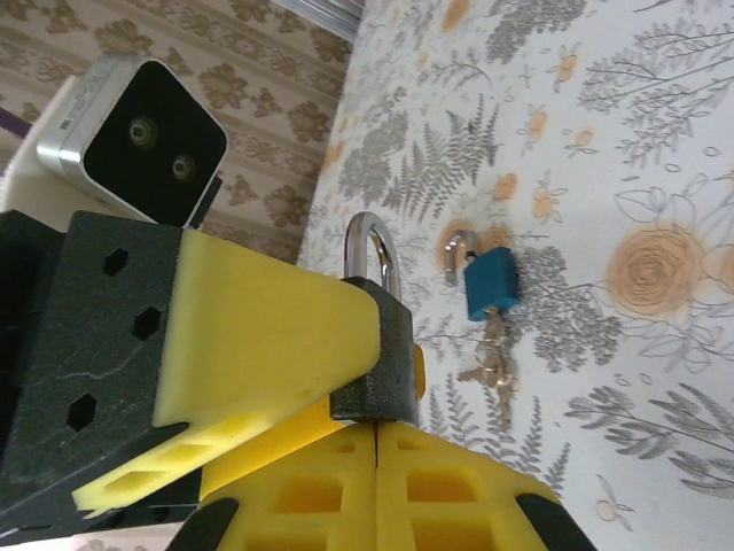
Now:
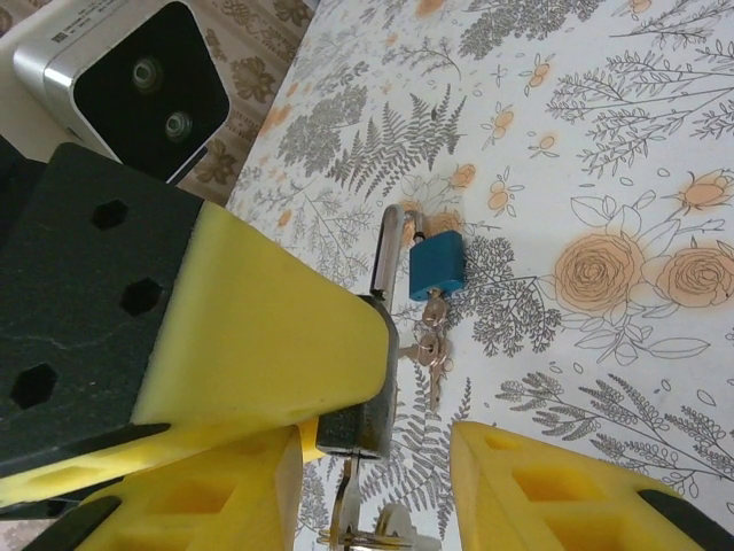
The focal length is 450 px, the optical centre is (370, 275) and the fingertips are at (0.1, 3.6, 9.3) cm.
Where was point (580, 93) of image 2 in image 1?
[611, 79]
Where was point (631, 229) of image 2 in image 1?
[684, 219]
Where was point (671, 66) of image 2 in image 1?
[706, 30]
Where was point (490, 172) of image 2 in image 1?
[531, 179]
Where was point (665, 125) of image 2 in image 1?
[708, 98]
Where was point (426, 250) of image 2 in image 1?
[478, 268]
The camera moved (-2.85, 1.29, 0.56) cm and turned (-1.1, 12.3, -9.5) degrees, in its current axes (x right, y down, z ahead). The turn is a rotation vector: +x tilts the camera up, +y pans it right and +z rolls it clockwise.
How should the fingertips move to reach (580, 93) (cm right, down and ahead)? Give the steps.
Same point in image 1: (611, 79)
Lens distortion: small
With the camera's turn undone = (611, 79) rotated by (1.1, -12.3, 9.5) degrees = (526, 118)
Shift in x = 526 - 580 = -54 px
Pixels from centre = 526 - 370 = 156 px
Depth = (focal length * move right - pixels from centre * move ahead) / shift = (450 * (-2.85) - 156 * 0.56) / (-54) = (-1282.5 - 87.36) / (-54) = -1369.86 / (-54) = 25.4 cm
Right of the camera ~ 12.0 cm
Down from the camera ~ -10.4 cm
From the fingertips = (right, down, depth) - fingertips = (12.0, -10.4, 25.4) - (0.1, 3.6, 9.3) = (11.9, -14.0, 16.1) cm
Between the fingers? no
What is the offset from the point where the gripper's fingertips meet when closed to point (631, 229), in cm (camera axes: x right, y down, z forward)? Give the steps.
Same point in image 1: (684, 219)
Lens distortion: small
With the camera's turn undone = (684, 219) rotated by (1.1, -12.3, 9.5) degrees = (563, 256)
Shift in x = 563 - 631 = -68 px
Pixels from centre = 563 - 370 = 193 px
Depth = (focal length * move right - pixels from centre * move ahead) / shift = (450 * (-2.85) - 193 * 0.56) / (-68) = (-1282.5 - 108.08) / (-68) = -1390.58 / (-68) = 20.4 cm
Right of the camera ~ 12.0 cm
Down from the camera ~ -2.1 cm
From the fingertips = (right, down, depth) - fingertips = (12.0, -2.1, 20.4) - (0.1, 3.6, 9.3) = (11.9, -5.7, 11.1) cm
Between the fingers? no
